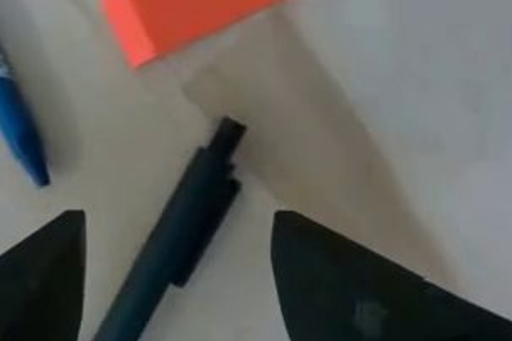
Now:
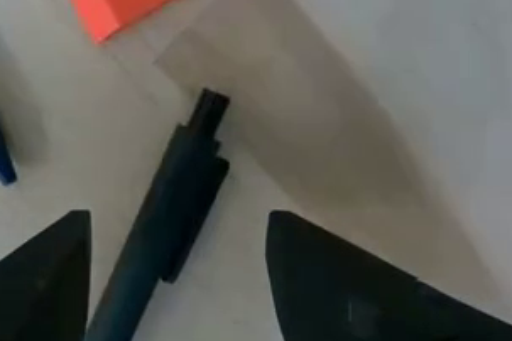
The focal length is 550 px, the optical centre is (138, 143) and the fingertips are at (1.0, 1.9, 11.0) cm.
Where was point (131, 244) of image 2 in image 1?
[147, 251]
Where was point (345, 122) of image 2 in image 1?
[345, 155]
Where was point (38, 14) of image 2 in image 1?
[83, 39]
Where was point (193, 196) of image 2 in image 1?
[206, 210]
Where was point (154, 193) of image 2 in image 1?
[173, 205]
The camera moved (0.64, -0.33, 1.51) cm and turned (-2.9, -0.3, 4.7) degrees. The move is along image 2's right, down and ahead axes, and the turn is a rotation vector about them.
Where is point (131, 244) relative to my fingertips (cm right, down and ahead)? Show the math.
Same point in image 1: (147, 251)
Lens distortion: small
With the camera's turn undone = (147, 251) rotated by (2.9, 0.3, -4.7) degrees = (157, 221)
Disparity in x = 157 - 131 = 26 px
Pixels from centre = 157 - 138 = 19 px
Depth = (focal length × move right - pixels from centre × move ahead) / disparity = (550 × 0.64 - 19 × 1.51) / 26 = (352 - 28.69) / 26 = 323.31 / 26 = 12.4 cm
Right of the camera = (x - centre x) × depth / focal length = (131 - 138) × 12.4 / 550 = -0.2 cm
Down from the camera = (y - centre y) × depth / focal length = (244 - 143) × 12.4 / 550 = 2.3 cm
From the fingertips = (right, down, depth) - fingertips = (-0.2, 2.3, 12.4) - (1.0, 1.9, 11.0) = (-1.2, 0.4, 1.4) cm
Would closing now pinch that exact spot? maybe
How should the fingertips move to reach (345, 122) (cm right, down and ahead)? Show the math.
Same point in image 1: (345, 155)
Lens distortion: small
With the camera's turn undone = (345, 155) rotated by (2.9, 0.3, -4.7) degrees = (348, 110)
Disparity in y = 110 - 122 = -12 px
Pixels from centre = 110 - 143 = -33 px
Depth = (focal length × move down - pixels from centre × move ahead) / disparity = (550 × (-0.33) - (-33) × 1.51) / (-12) = (-181.5 - (-49.83)) / (-12) = -131.67 / (-12) = 11.0 cm
Right of the camera = (x - centre x) × depth / focal length = (345 - 138) × 11.0 / 550 = 4.1 cm
Down from the camera = (y - centre y) × depth / focal length = (122 - 143) × 11.0 / 550 = -0.4 cm
From the fingertips = (right, down, depth) - fingertips = (4.1, -0.4, 11.0) - (1.0, 1.9, 11.0) = (3.1, -2.3, 0.0) cm
Would closing now pinch that exact spot? no
